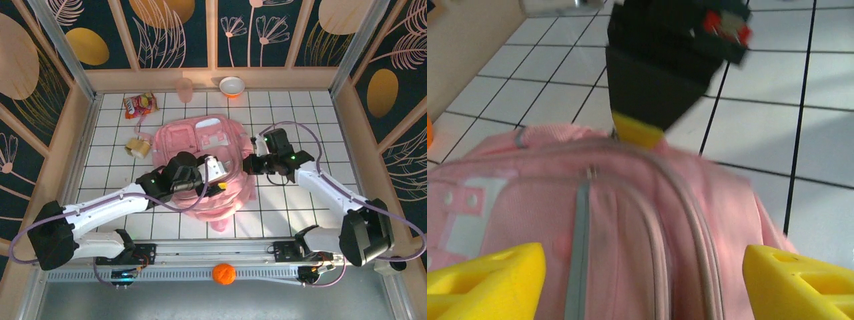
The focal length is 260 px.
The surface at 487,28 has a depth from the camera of 588 mm.
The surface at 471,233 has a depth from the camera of 229 mm.
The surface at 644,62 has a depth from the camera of 135 mm.
